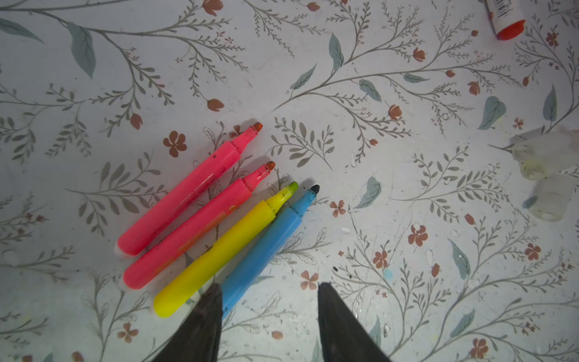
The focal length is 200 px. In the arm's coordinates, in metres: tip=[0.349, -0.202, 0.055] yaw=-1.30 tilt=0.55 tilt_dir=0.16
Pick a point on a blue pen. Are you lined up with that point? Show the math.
Blue pen: at (286, 224)
Spot straight below the gripper: (266, 265)
Offset right in the picture ~ 0.015 m
Offset up in the picture ~ 0.026 m
Picture right, in the arm's axes = (cos(yaw), sin(yaw)) = (cos(-1.30), sin(-1.30)) = (0.267, -0.964)
Picture up, in the arm's axes = (-sin(yaw), cos(yaw)) = (0.964, 0.267)
Move = offset right * picture right + offset up * picture up = 0.015 * (0.267, -0.964) + 0.026 * (0.964, 0.267) = (0.029, -0.008) m
Target = tip + move = (0.349, -0.202) + (0.029, -0.008) = (0.378, -0.210) m
Distance to move = sqrt(0.029**2 + (-0.008)**2) = 0.030 m
Lined up (within 0.02 m)? 0.030 >= 0.02, so no
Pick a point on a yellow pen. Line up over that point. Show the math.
Yellow pen: at (181, 288)
Spot straight below the gripper: (266, 265)
Offset right in the picture ~ -0.053 m
Offset up in the picture ~ -0.011 m
Picture right, in the arm's axes = (cos(yaw), sin(yaw)) = (cos(-1.30), sin(-1.30)) = (0.267, -0.964)
Picture up, in the arm's axes = (-sin(yaw), cos(yaw)) = (0.964, 0.267)
Move = offset right * picture right + offset up * picture up = -0.053 * (0.267, -0.964) + (-0.011) * (0.964, 0.267) = (-0.025, 0.048) m
Target = tip + move = (0.349, -0.202) + (-0.025, 0.048) = (0.324, -0.154) m
Distance to move = sqrt((-0.025)**2 + 0.048**2) = 0.054 m
Lined up to begin with (within 0.02 m)? 0.054 >= 0.02, so no
